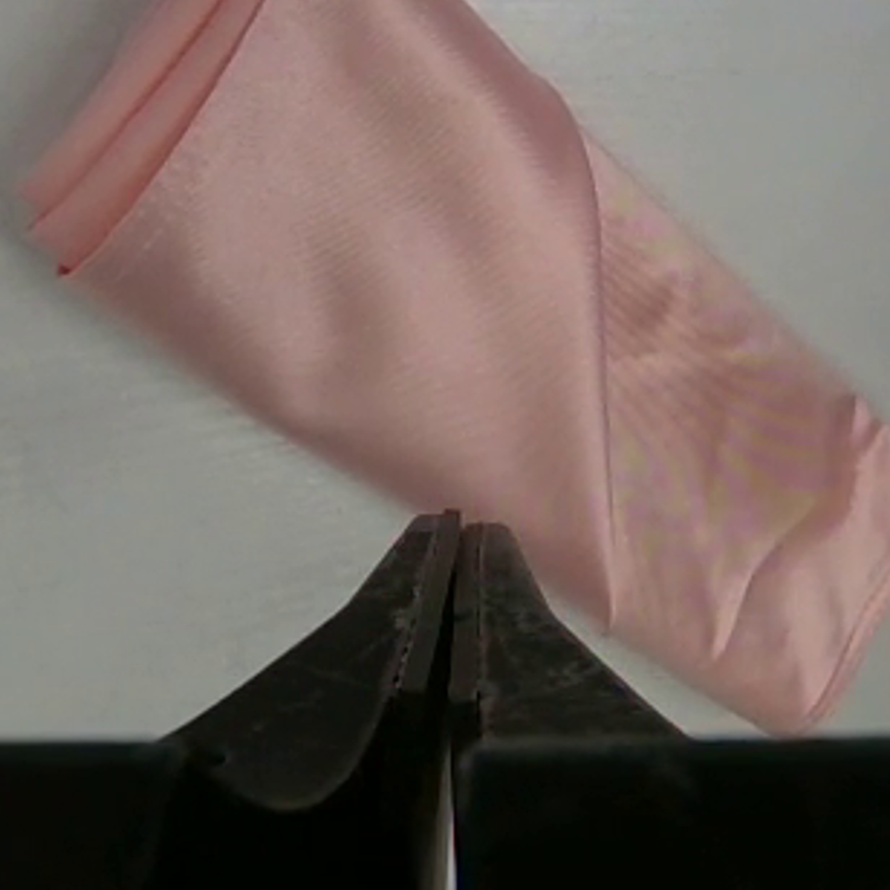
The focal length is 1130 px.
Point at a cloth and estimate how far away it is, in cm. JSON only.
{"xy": [313, 180], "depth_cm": 20.4}
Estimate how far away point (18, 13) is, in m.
0.194
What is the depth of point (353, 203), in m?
0.210
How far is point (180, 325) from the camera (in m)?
0.206
